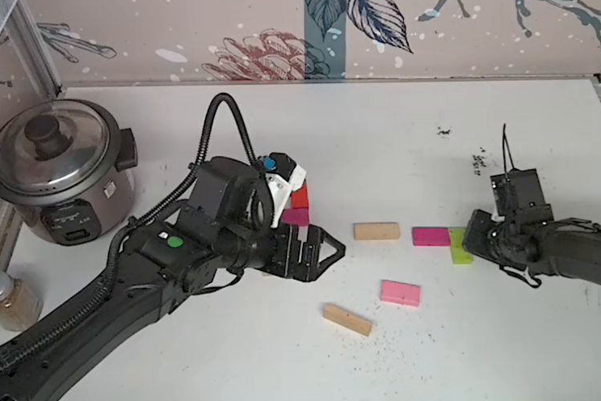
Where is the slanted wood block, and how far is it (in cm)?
(335, 314), 90.6 cm
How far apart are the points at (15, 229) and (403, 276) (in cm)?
68.2
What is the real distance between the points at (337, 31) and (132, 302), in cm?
79.6
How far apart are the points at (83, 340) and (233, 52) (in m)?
0.819
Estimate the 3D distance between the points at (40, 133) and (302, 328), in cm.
49.4
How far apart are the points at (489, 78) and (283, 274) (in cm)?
78.8
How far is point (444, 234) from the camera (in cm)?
99.3
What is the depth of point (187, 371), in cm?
86.8
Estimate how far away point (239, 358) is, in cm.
87.9
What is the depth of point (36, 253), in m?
0.981
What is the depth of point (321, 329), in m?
0.907
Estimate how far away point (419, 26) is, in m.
1.186
